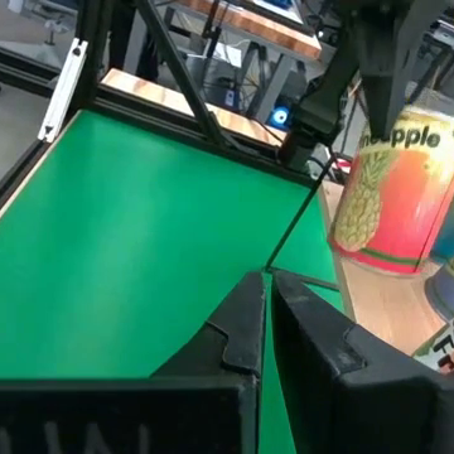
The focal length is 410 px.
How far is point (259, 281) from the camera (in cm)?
9.8
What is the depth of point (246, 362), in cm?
6.2
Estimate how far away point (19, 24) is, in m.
2.40
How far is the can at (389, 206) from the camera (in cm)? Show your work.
Real size ≈ 9.5 cm
Edge pixels: (365, 264), (430, 113)
Apparent size = √((430 − 365)² + (264 − 113)²) = 164 px
Depth = focal length × real size / apparent size = 410 × 9.5 / 164 = 23.8 cm
